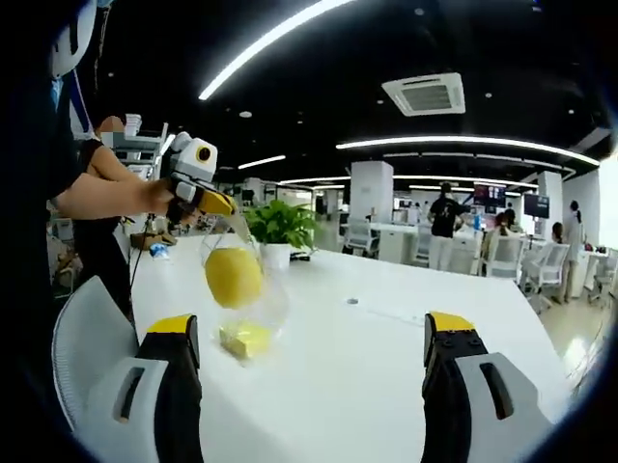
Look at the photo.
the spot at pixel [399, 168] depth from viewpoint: 5.903 m
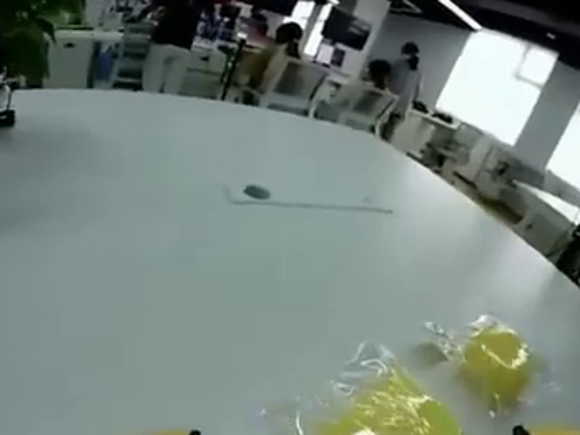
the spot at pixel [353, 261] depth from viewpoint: 0.414 m
